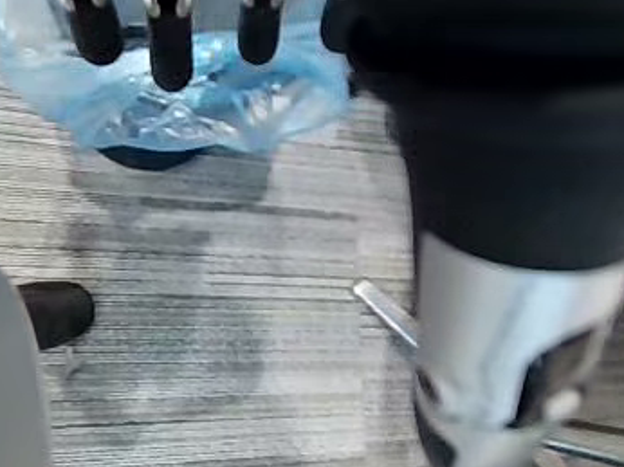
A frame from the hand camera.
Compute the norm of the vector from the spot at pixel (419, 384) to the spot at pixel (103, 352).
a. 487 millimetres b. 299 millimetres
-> a
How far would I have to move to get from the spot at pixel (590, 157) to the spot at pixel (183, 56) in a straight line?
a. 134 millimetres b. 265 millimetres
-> a
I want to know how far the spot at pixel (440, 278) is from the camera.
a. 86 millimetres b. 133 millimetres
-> a
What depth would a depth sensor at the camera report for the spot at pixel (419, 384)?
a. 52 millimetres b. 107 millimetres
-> b
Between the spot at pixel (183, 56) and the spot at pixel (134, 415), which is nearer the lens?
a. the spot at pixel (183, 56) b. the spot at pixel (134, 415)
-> a
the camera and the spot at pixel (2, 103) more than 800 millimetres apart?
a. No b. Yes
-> a
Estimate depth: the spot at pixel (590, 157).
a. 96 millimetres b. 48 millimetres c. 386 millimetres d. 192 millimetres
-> b
